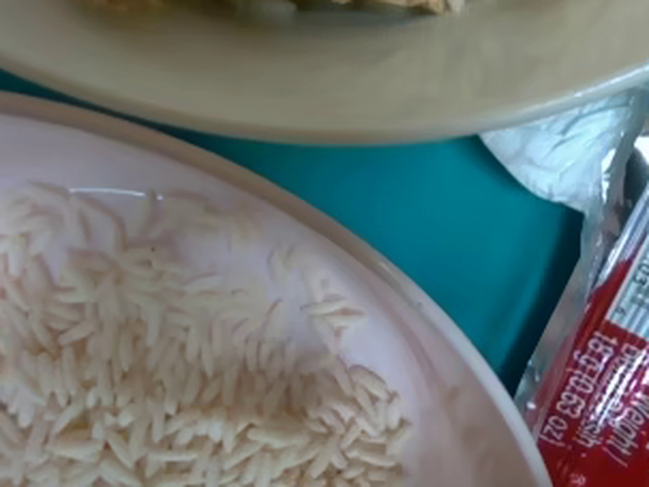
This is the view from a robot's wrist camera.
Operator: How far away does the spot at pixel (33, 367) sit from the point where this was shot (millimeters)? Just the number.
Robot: 104
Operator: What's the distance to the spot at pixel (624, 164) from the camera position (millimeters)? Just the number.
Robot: 95
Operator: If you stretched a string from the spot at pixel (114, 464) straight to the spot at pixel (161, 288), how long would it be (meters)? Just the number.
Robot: 0.027
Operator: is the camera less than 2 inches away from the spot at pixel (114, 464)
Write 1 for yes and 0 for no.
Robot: 0
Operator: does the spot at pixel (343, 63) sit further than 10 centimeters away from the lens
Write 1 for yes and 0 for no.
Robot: 0
